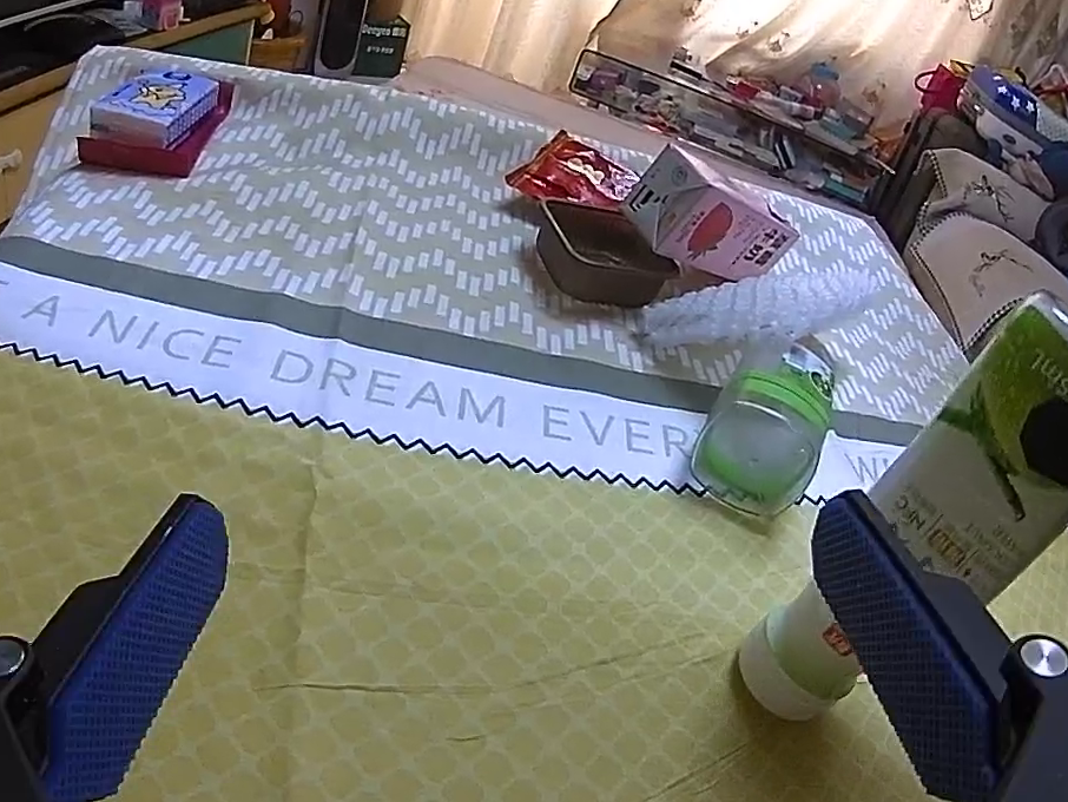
**For my lab report, what is the width of the pink milk carton?**
About 2.1in.

**Looking at this photo, what's the depth of the pink milk carton?**
About 14.3in.

**What distance is there between the red snack wrapper at (x=566, y=169) and the pink milk carton at (x=697, y=217)?**
About 4.5in.

